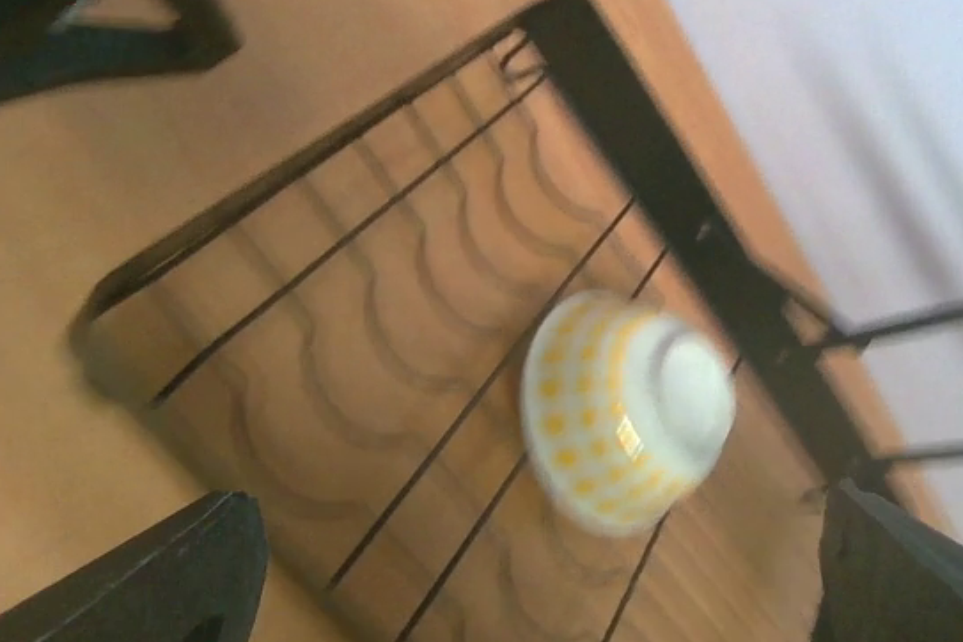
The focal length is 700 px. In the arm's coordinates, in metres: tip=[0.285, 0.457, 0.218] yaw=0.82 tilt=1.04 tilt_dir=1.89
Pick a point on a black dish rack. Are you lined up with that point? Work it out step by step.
Black dish rack: at (376, 302)
Going straight down, the gripper lands at: (180, 557)
Error right in the image ≈ 0.063 m
Error up in the image ≈ 0.110 m
Image right, in the arm's axes = (cos(yaw), sin(yaw)) = (cos(0.82), sin(0.82)) = (0.682, 0.731)
Image up, in the arm's axes = (-sin(yaw), cos(yaw)) = (-0.731, 0.682)
Move = error right · image right + error up · image up = 0.063 · (0.682, 0.731) + 0.110 · (-0.731, 0.682) = (-0.037, 0.121) m
New position = tip + move = (0.285, 0.457) + (-0.037, 0.121) = (0.248, 0.578) m
Length of the move = √((-0.037)² + 0.121²) = 0.127 m
Lined up (within 0.02 m)? 0.127 ≥ 0.02, so no
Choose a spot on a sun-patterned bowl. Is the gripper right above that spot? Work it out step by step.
Sun-patterned bowl: at (625, 387)
Going straight down, the gripper lands at: (180, 557)
Error right in the image ≈ 0.154 m
Error up in the image ≈ 0.073 m
Image right, in the arm's axes = (cos(yaw), sin(yaw)) = (cos(0.82), sin(0.82)) = (0.682, 0.731)
Image up, in the arm's axes = (-sin(yaw), cos(yaw)) = (-0.731, 0.682)
Move = error right · image right + error up · image up = 0.154 · (0.682, 0.731) + 0.073 · (-0.731, 0.682) = (0.052, 0.162) m
New position = tip + move = (0.285, 0.457) + (0.052, 0.162) = (0.337, 0.619) m
Length of the move = √(0.052² + 0.162²) = 0.170 m
Lined up (within 0.02 m)? 0.170 ≥ 0.02, so no
